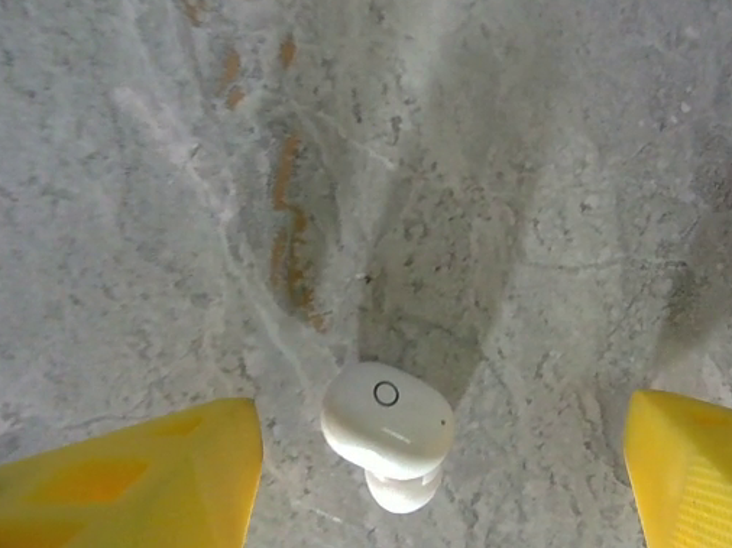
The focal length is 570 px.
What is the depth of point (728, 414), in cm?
8.0
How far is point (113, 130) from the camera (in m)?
0.09
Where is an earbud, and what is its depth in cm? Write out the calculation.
Location: (385, 422)
Edge pixels: (353, 463), (437, 393)
Apparent size = sqrt((437 - 353)^2 + (463 - 393)^2) = 109 px
Physical size ≈ 1.7 cm
Distance from the camera = focal length * physical size / apparent size = 570 * 1.7 / 109 = 8.9 cm
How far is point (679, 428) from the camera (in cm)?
7.6
